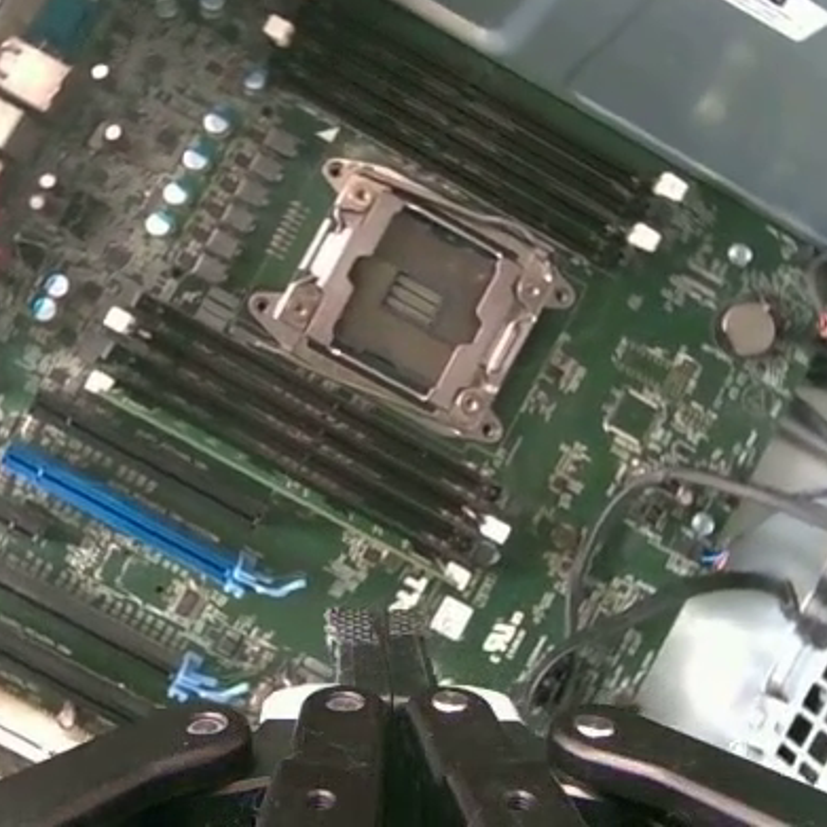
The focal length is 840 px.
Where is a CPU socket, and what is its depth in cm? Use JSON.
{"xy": [417, 292], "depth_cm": 30.5}
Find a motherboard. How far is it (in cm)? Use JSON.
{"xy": [333, 331], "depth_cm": 29.7}
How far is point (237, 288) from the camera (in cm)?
30.2
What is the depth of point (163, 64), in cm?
30.2
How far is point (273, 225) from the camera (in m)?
0.303
